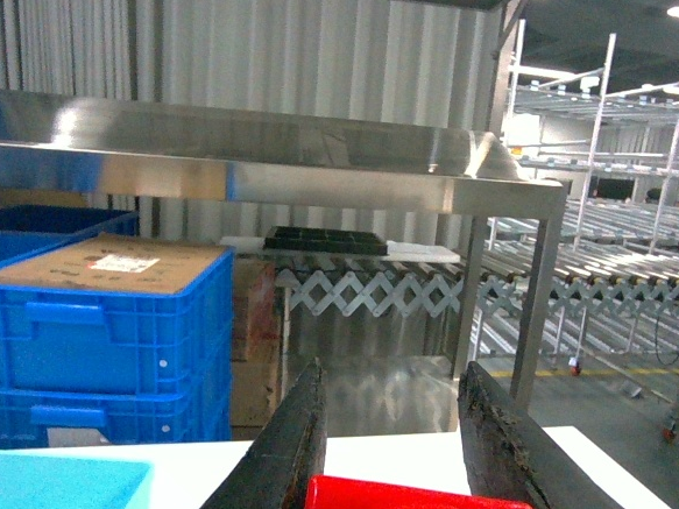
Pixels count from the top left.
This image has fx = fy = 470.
(1) In this image, which is closer: the point at (304, 401) or the point at (238, 384)?
Solution: The point at (304, 401)
(2) which one is more distant the point at (90, 311) or the point at (48, 266)
Solution: The point at (48, 266)
(3) Straight-line distance, the point at (271, 429) to the point at (238, 384)?
Solution: Approximately 111.5 centimetres
(4) Could you work out the distance between the point at (33, 73) and the point at (304, 401)?
Solution: Approximately 221.7 centimetres
(5) I want to know how far the point at (48, 266) is from the point at (90, 311).
Solution: Approximately 21.0 centimetres
(6) Depth estimate for the point at (271, 429), please.
Solution: Approximately 7.6 centimetres
